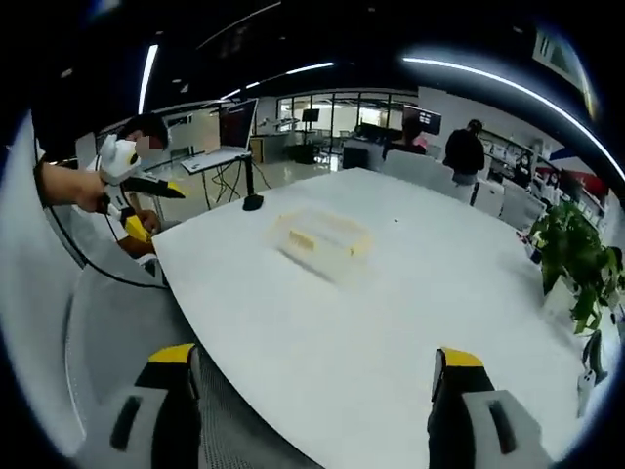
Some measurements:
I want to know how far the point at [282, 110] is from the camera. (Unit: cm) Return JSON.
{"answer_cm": 521.8}
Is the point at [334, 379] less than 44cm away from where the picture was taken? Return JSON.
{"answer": true}
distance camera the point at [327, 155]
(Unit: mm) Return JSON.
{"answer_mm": 5007}
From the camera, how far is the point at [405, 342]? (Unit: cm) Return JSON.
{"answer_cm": 26.6}
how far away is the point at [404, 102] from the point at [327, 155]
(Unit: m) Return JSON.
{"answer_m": 2.503}
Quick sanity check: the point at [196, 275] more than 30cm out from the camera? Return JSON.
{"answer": true}
